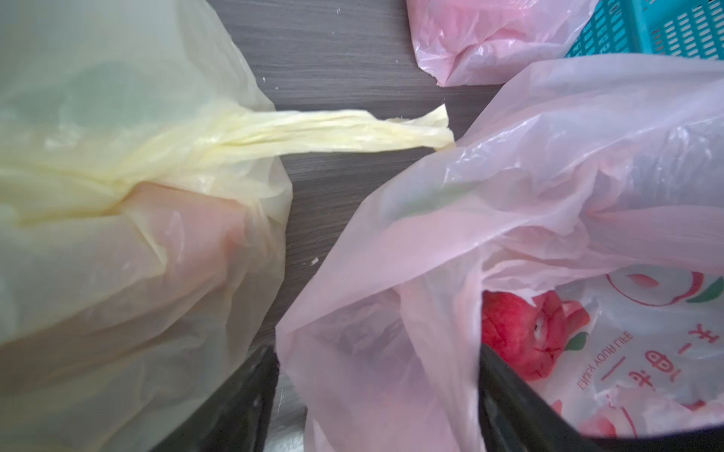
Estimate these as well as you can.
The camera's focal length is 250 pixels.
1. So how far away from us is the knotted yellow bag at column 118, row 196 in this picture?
8.9 cm
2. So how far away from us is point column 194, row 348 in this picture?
12.2 cm
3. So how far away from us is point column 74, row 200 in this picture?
8.0 cm
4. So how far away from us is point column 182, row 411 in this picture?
11.2 cm
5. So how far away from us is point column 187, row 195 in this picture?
11.0 cm
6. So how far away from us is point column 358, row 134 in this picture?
12.0 cm
